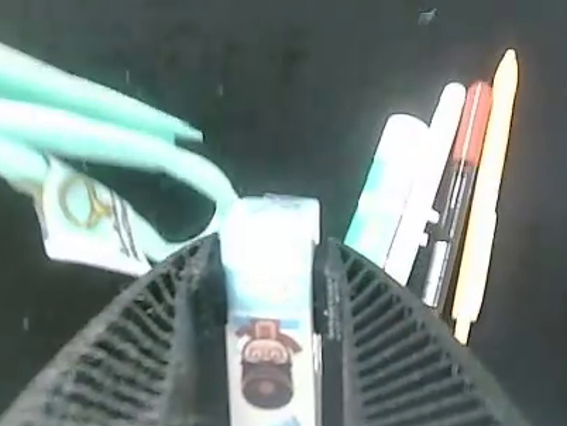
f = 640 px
depth check: the small pale blue stick seen at (271, 374) beyond the point at (440, 241)? No
I'd like the distance from the camera to the point at (270, 40). 307 mm
The point at (274, 129) vs the point at (349, 288), which is nearer the lens? The point at (349, 288)
the depth at the point at (519, 96)? 306 mm
What distance is the point at (528, 306) from the camera at? 285 mm
Work out how far the point at (220, 96) is from the camera's viewpoint. 299 mm
how far away is the small pale blue stick seen at (271, 374) from the point at (519, 96) 227 mm
Estimate the real-world distance between the point at (440, 241) and the point at (528, 306). 49 mm
